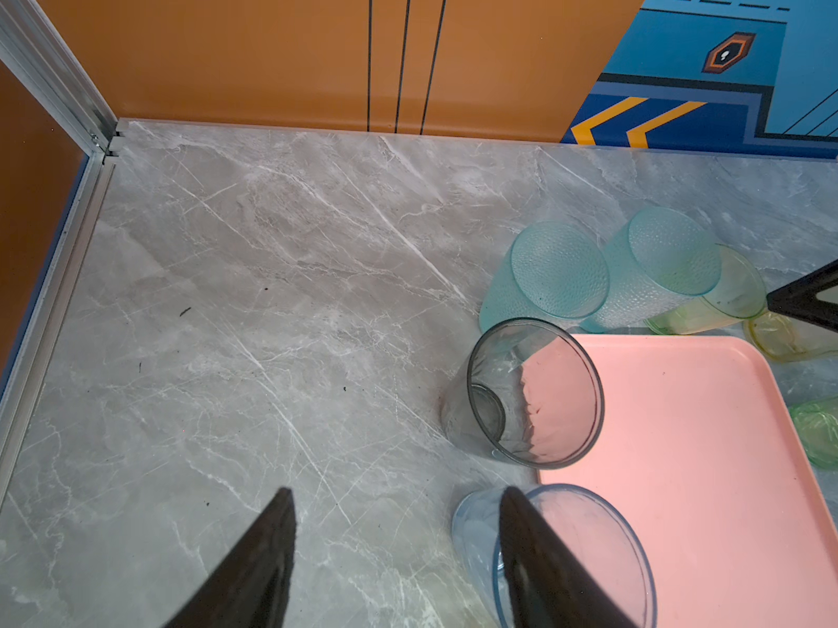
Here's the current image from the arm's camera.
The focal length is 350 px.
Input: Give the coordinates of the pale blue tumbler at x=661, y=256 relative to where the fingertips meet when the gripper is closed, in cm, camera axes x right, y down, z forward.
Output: [21.0, -9.0, 18.8]
